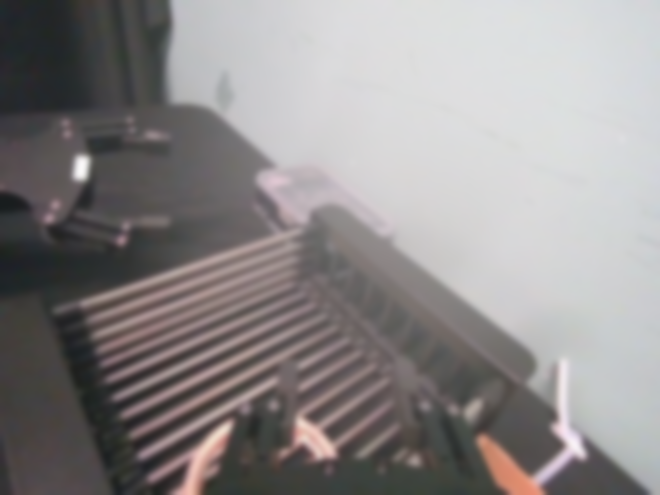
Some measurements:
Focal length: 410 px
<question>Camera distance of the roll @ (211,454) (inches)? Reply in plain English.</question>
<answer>The distance from the camera to the roll @ (211,454) is 9.7 inches.</answer>
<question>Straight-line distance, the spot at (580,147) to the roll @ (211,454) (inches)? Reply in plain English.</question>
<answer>Going straight from the spot at (580,147) to the roll @ (211,454) covers 12.2 inches.</answer>
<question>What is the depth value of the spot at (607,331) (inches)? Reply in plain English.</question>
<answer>The depth of the spot at (607,331) is 11.4 inches.</answer>
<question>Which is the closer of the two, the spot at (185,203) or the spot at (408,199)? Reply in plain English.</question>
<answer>Looking at the spot at (185,203) and the spot at (408,199), the camera sits closer to the spot at (408,199).</answer>
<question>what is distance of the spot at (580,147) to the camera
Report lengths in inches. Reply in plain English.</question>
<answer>The distance between the camera and the spot at (580,147) comes out to 10.8 inches.</answer>
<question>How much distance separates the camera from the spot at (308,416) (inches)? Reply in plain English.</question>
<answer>The spot at (308,416) has a depth from the camera of 11.5 inches.</answer>
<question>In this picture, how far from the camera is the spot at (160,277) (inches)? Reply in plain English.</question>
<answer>The spot at (160,277) appears at a camera distance of 11.3 inches.</answer>
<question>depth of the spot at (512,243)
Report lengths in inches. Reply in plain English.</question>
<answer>The camera is separated from the spot at (512,243) by 13.2 inches.</answer>
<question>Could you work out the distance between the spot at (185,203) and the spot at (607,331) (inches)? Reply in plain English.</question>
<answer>The estimated distance from the spot at (607,331) to the spot at (185,203) is 17.8 inches.</answer>
